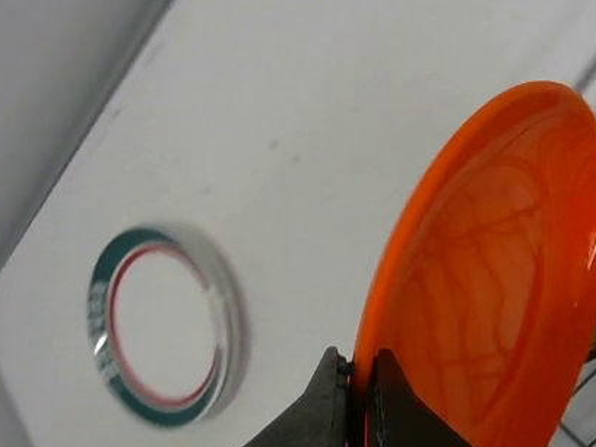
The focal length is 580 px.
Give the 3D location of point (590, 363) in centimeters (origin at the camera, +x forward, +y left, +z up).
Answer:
(34.2, -18.7, -8.8)

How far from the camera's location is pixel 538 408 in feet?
0.67

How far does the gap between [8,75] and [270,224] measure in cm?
32.0

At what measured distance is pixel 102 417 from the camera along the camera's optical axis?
0.66m

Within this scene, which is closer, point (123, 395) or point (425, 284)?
point (425, 284)

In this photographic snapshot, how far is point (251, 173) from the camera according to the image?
51.6cm

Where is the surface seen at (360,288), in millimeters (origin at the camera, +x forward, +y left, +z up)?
(451, -49, -52)

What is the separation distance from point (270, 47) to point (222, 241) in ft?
0.57

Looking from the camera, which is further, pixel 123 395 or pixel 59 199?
pixel 59 199

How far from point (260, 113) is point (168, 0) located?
169 millimetres

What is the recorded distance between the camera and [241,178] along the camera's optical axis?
0.52 metres

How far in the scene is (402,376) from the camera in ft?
0.38

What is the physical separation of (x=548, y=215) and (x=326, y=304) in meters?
0.29

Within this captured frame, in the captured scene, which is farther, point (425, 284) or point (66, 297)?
point (66, 297)

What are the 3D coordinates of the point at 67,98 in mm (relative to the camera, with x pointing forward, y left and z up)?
(673, 251, 136)

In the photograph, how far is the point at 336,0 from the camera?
1.503 feet

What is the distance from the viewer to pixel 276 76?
496 millimetres

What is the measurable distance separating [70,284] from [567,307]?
1.979 feet

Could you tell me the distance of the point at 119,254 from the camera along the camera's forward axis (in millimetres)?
591

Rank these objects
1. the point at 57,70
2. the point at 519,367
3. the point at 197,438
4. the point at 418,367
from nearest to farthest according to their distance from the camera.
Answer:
the point at 418,367 < the point at 519,367 < the point at 197,438 < the point at 57,70

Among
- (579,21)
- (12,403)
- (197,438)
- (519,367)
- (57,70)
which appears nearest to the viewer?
(519,367)

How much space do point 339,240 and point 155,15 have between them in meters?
0.31

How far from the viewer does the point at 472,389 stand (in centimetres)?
18.7
